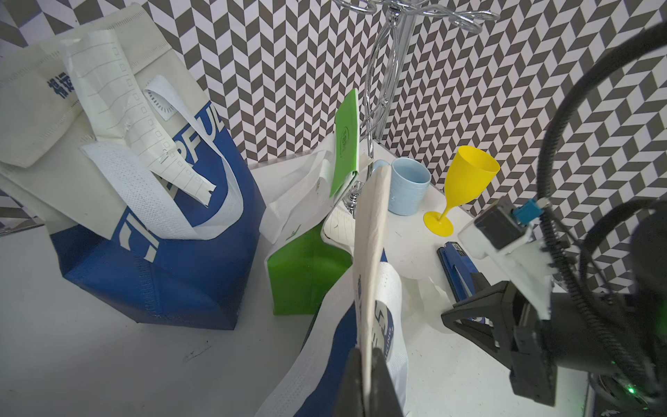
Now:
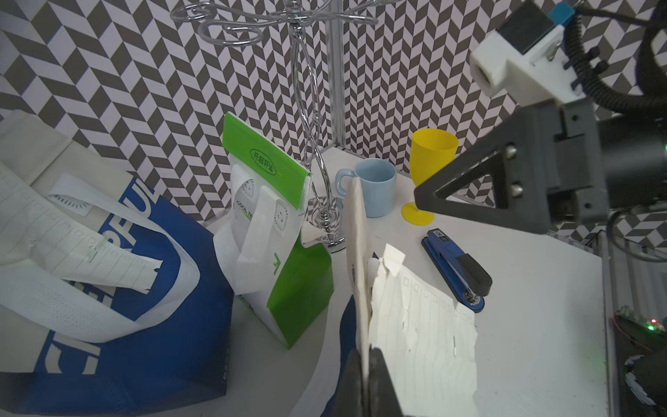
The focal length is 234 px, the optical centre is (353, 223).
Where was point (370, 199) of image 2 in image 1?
[399, 195]
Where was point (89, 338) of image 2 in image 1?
[154, 229]
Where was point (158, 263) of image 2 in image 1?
[212, 186]
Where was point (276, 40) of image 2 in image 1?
[352, 19]
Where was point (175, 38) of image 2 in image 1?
out of view
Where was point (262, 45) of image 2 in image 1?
[338, 20]
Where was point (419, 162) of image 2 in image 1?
[458, 176]
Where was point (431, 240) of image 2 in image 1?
[448, 252]
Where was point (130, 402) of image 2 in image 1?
[158, 304]
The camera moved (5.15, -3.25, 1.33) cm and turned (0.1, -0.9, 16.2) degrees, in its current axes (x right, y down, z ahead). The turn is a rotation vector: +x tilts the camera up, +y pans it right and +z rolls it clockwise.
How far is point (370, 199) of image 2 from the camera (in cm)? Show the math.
In image 1: (399, 195)
Lens distortion: small
Corrected for the turn = (399, 195) rotated by (-0.1, 0.9, -16.2) degrees = (393, 183)
Shift in x = 393 − 370 = 23 px
Pixels from centre = 393 − 353 = 40 px
Depth = (focal length × move right − pixels from centre × move ahead) / shift = (234 × 5.15 − 40 × 1.33) / 23 = (1205.1 − 53.2) / 23 = 1151.9 / 23 = 50.1 cm
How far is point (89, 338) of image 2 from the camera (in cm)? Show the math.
In image 1: (154, 229)
Lens distortion: small, but non-square pixels can throw off triangulation
Depth by eye ≈ 17.8 cm
